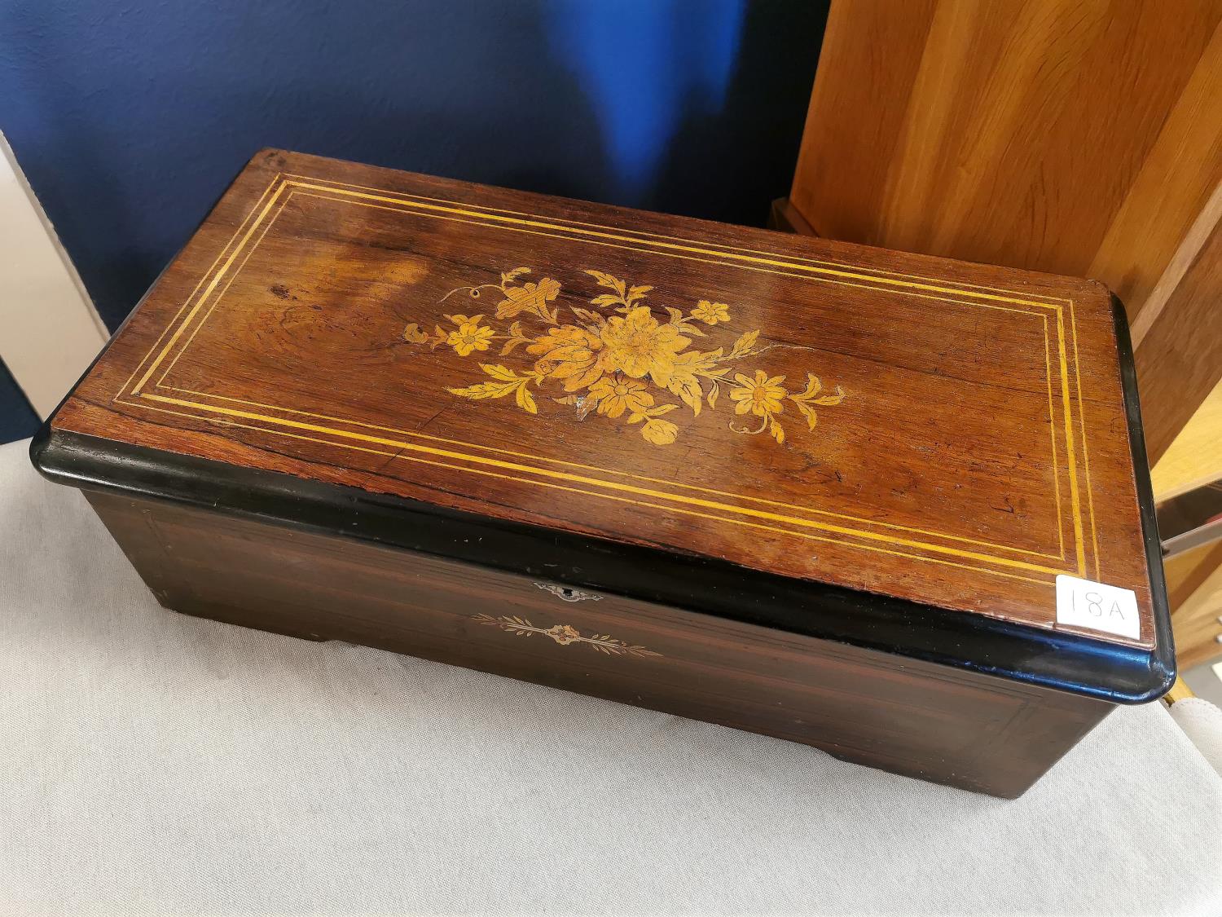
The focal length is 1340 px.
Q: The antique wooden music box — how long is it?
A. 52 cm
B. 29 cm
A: A
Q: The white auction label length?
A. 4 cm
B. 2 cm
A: A
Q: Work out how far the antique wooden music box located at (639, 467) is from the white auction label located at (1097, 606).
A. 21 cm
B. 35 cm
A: A
